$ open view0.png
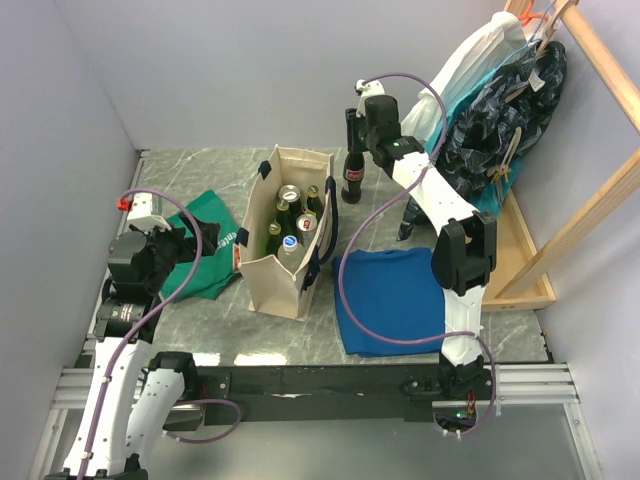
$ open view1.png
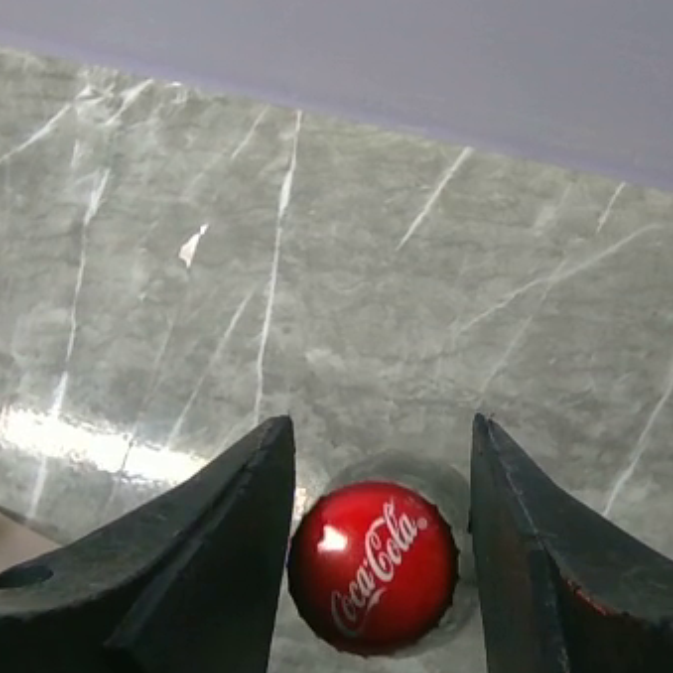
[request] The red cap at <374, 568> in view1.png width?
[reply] 2.7 cm
